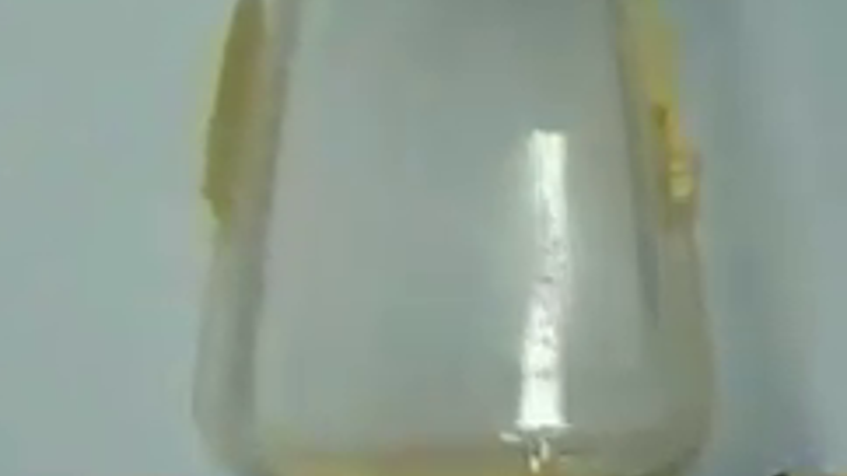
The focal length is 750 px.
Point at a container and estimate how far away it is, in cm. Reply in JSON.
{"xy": [456, 320], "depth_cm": 16.2}
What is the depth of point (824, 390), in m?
0.15
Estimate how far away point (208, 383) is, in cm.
15.7
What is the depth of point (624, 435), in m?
0.15
